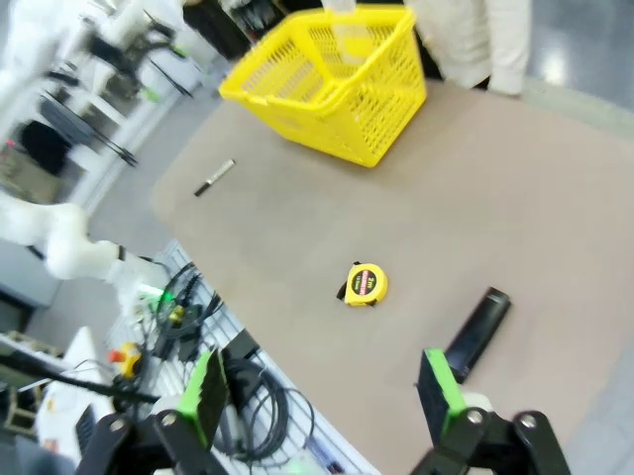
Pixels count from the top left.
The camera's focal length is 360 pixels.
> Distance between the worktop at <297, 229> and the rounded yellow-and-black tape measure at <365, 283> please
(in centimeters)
19.8
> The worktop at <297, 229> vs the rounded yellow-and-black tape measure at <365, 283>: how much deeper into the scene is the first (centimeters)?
14.8
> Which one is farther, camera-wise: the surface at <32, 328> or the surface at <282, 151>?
surface at <32, 328>
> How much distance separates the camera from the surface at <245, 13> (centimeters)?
266.5
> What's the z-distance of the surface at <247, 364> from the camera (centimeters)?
73.1
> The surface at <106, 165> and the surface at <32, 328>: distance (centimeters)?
262.6
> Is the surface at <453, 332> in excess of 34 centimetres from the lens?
yes
